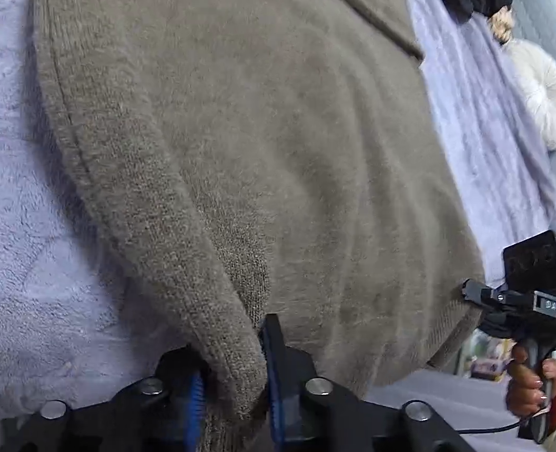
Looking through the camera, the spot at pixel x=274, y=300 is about 143 millimetres away.
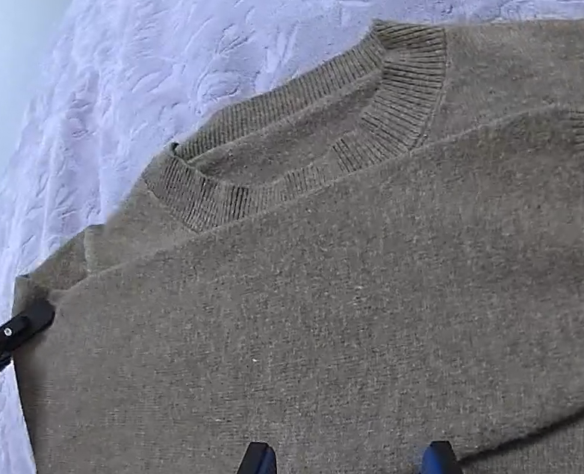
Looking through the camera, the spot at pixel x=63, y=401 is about 211 millimetres away.
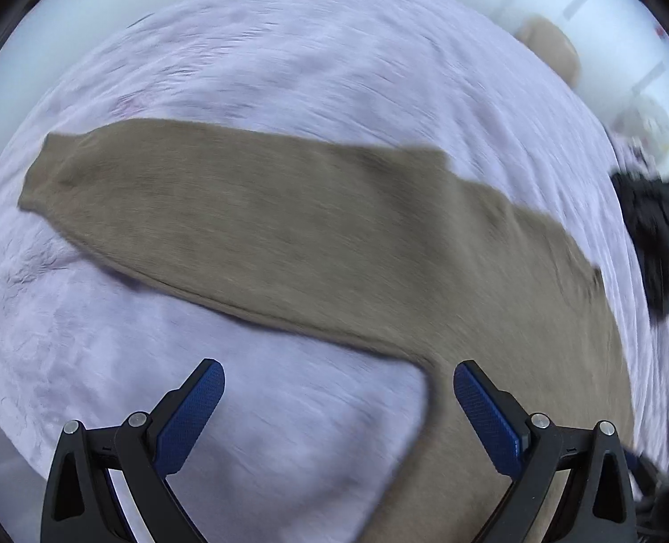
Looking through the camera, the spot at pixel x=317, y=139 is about 196 millimetres away.
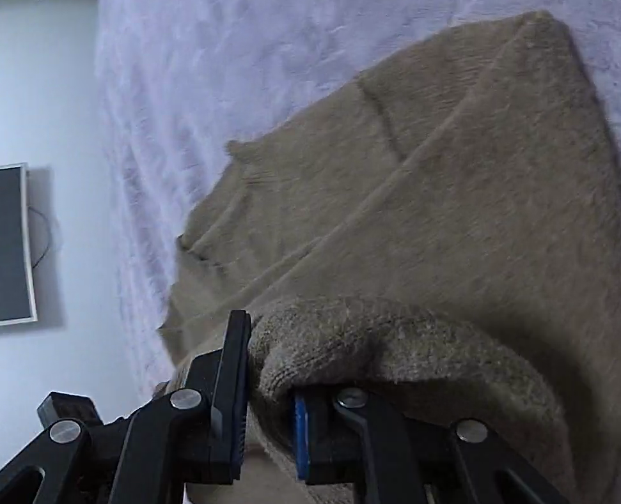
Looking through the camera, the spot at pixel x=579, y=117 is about 75 millimetres away.
